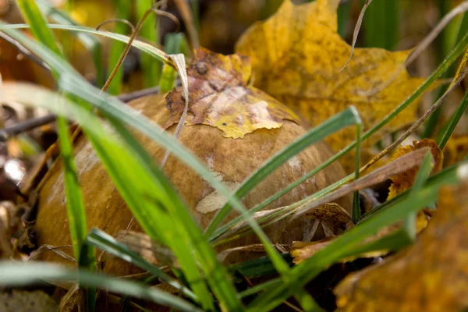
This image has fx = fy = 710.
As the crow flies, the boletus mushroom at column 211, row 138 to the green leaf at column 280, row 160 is 4.9 cm.
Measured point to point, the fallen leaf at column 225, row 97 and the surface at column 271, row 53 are 7.9 cm apart.
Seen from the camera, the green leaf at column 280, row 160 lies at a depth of 21.5 cm.
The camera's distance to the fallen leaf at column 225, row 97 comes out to 27.8 cm.
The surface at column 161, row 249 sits 21.9 cm from the camera.
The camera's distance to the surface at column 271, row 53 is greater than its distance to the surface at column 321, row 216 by 10.2 cm.
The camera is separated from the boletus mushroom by 25.8 cm.
